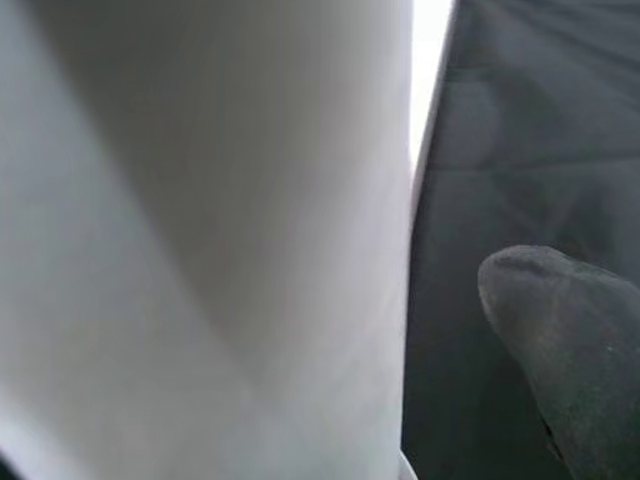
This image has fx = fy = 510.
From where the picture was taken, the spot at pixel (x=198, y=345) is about 9.3 cm away.
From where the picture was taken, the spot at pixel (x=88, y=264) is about 9.4 cm away.
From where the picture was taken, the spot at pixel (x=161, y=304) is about 8.8 cm away.
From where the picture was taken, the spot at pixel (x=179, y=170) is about 8.4 cm away.
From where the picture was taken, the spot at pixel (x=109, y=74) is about 7.6 cm away.
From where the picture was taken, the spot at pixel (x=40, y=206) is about 9.0 cm away.
